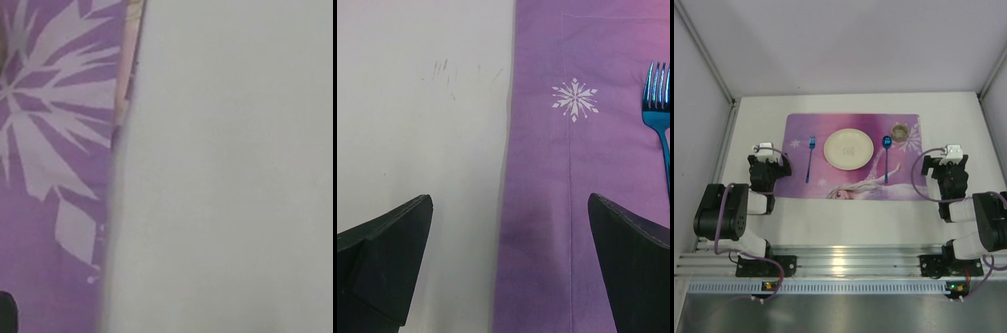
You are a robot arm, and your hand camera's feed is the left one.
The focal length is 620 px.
1. I want to know how far the point at (208, 237) is from the camera.
~24.5 cm
2. Quick one: how much further out is the point at (288, 61) than the point at (134, 327)?
~8.5 cm
3. Compute the depth of the point at (190, 212) in camera coordinates.
~25.2 cm
4. How far is the point at (266, 46) from where the picture was taken?
~31.2 cm
